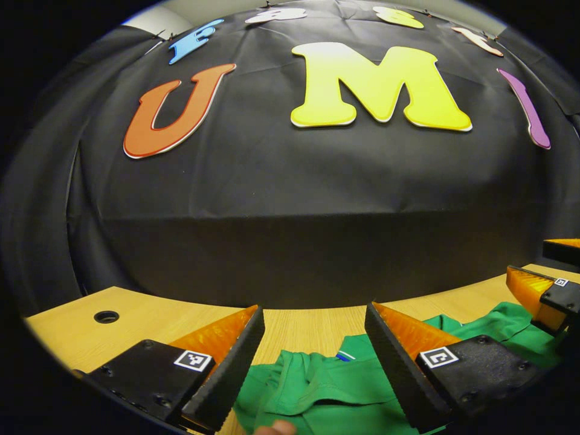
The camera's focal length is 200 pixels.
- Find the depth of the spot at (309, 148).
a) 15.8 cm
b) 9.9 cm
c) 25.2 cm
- c
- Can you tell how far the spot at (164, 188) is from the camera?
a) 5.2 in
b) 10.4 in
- b
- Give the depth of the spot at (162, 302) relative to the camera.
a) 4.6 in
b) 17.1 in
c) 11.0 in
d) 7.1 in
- c
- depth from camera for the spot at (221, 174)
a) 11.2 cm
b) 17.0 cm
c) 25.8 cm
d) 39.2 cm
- c
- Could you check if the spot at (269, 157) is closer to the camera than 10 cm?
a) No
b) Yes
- a
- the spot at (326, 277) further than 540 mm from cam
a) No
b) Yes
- a
